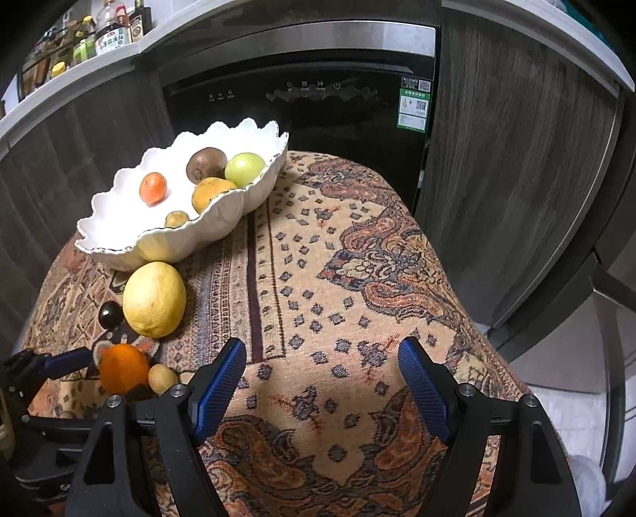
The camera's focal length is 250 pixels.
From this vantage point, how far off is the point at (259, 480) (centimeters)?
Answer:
Around 10.3 centimeters.
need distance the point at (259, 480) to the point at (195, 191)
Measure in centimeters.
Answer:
Around 27.1 centimeters.
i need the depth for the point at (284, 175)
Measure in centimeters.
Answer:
Around 30.9 centimeters.
